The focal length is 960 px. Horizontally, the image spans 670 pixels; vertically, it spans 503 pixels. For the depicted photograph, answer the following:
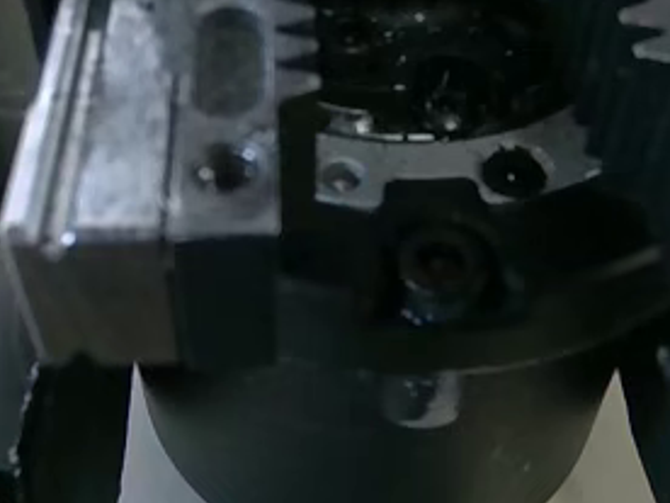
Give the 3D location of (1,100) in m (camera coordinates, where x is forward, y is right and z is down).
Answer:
(0.057, -0.020, -0.009)

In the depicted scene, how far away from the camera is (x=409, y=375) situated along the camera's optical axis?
60mm

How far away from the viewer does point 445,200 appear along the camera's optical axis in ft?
0.19

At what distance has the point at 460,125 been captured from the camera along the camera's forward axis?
6.4 cm

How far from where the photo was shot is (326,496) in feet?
0.26

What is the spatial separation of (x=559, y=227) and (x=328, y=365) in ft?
0.05

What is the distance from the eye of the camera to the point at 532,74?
0.06 metres

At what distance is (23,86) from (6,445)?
0.02m

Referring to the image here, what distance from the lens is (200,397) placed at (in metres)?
0.08

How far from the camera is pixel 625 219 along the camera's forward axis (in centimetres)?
5.8

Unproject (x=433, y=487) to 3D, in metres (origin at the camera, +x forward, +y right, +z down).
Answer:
(0.078, 0.008, 0.018)

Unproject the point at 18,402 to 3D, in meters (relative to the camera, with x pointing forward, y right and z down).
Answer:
(0.061, -0.020, 0.009)

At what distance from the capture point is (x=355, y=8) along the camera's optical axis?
6.8cm

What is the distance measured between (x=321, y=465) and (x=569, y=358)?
2.1cm

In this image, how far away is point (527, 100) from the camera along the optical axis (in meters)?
0.06
